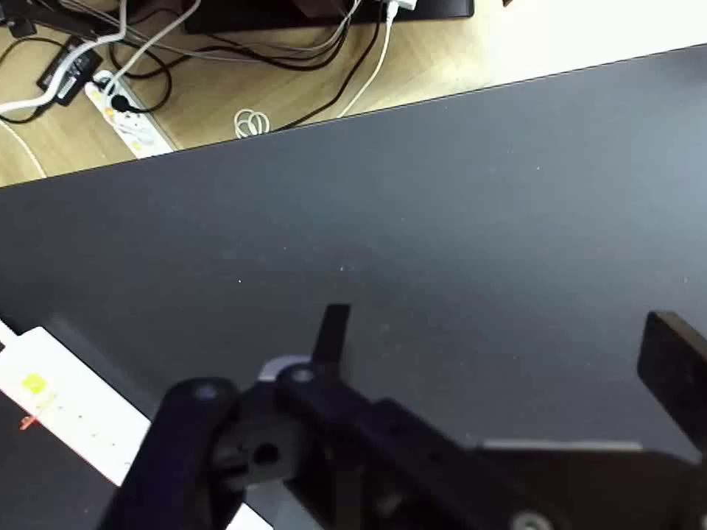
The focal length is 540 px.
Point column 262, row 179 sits 50.1 cm from the camera.
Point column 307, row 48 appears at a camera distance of 127.0 cm.
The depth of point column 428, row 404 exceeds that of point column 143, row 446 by 46.1 cm.
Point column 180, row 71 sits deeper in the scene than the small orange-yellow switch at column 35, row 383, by 76.9 cm.
